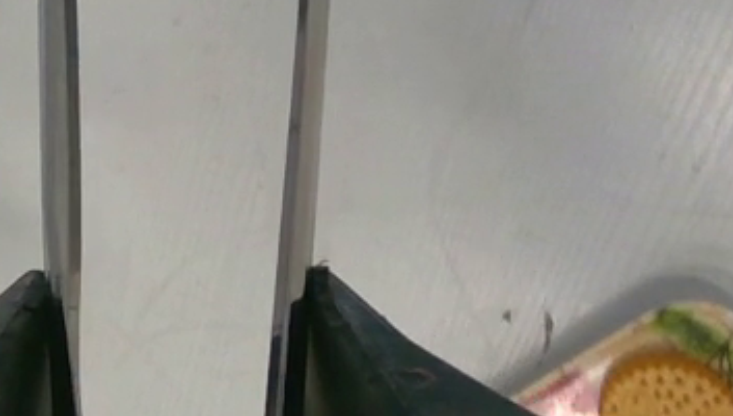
Question: Please tell me whether the point at (345,331) or the point at (233,258) is farther from the camera.
Answer: The point at (233,258).

Question: What is the distance between the point at (432,113) and the point at (464,292), measured point to point?
Answer: 0.075 m.

Question: Taking depth into account, what's the distance between the point at (189,15) and the point at (158,365)?
Answer: 0.172 m.

Question: Depth to the point at (432,113), please.
Answer: 0.367 m.

Question: what depth is the point at (464,292) at
Answer: 0.385 m.

Question: Estimate how far from the lens the point at (455,123) is.
Answer: 0.366 m.

Question: camera to the point at (189,15) distance pls
Answer: 0.380 m.

